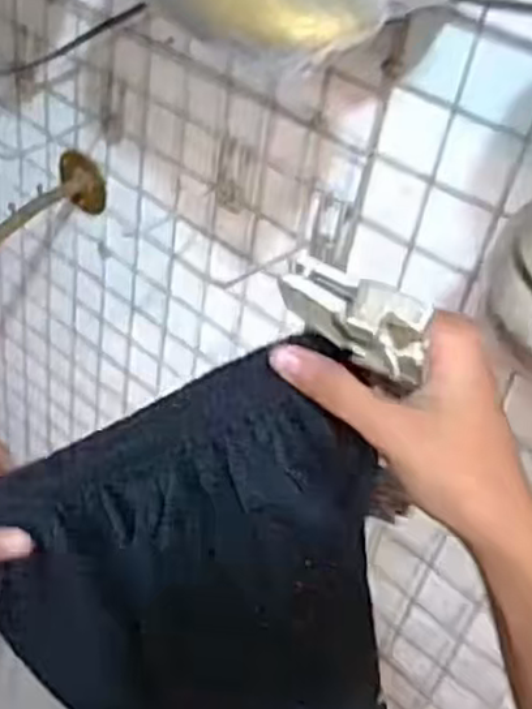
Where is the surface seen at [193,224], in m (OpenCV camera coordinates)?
(-0.072, -0.127, 0.909)

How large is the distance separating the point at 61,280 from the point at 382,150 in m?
0.52

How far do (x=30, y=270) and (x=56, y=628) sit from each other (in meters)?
0.74

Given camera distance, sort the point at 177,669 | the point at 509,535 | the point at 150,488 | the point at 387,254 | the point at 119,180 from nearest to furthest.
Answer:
the point at 509,535, the point at 150,488, the point at 177,669, the point at 387,254, the point at 119,180

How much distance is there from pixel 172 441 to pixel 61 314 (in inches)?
30.20

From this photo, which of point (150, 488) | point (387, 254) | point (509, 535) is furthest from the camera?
point (387, 254)

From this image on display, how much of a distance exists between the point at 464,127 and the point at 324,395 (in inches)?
14.02

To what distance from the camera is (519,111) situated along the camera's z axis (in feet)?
2.14

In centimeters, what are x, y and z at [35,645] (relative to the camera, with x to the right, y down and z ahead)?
(-12.6, 16.0, 49.4)

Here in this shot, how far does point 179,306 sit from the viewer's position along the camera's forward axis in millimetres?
986

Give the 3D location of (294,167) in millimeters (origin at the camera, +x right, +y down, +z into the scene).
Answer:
(22, -158, 798)

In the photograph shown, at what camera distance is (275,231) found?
0.84m

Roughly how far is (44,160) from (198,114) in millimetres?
259

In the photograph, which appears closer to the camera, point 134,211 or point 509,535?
point 509,535

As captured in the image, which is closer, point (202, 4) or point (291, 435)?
point (291, 435)

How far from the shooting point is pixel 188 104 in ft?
2.75

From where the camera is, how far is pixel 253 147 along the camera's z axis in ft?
2.67

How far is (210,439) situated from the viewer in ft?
1.39

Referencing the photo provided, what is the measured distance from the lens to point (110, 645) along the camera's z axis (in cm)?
49.8

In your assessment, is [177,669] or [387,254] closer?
[177,669]

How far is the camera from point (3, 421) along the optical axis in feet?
4.55

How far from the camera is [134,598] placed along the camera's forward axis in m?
0.48

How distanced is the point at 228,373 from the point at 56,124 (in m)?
0.66
